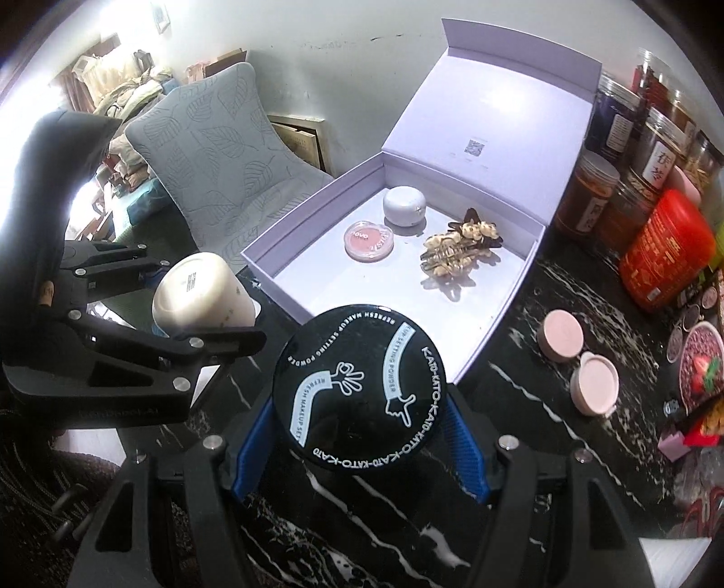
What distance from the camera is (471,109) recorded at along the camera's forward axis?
0.25m

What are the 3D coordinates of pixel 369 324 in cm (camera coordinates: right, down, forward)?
(0.4, 0.4, 11.0)

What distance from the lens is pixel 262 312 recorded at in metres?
0.28

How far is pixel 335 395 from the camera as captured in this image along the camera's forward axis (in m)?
0.10

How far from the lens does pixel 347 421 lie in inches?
3.75

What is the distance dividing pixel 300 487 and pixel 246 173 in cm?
82.2

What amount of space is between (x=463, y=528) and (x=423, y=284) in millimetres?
235

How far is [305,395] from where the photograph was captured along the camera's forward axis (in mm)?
101

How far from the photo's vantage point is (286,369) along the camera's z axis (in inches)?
4.21

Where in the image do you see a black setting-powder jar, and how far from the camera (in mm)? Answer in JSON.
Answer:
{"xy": [360, 389], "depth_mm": 100}

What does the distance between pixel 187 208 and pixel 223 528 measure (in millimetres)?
823

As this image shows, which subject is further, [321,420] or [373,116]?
[373,116]

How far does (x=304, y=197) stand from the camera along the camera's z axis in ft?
2.64

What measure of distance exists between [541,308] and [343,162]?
30.95 inches

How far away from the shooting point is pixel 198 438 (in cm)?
22.5

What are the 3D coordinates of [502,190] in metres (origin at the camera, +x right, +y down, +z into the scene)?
(0.153, -0.132, 0.249)

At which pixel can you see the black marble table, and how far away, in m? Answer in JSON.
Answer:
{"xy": [502, 403], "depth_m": 0.215}

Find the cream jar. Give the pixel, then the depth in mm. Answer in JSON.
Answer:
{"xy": [199, 294], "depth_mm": 124}

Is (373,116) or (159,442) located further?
(373,116)

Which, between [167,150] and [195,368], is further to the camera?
[167,150]
